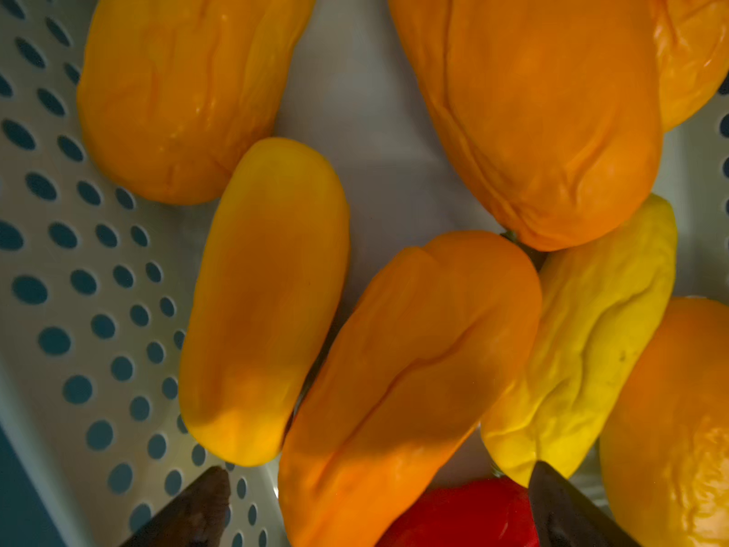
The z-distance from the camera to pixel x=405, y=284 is ten centimetres.
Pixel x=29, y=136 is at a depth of ten centimetres.
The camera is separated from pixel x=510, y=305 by ten centimetres.
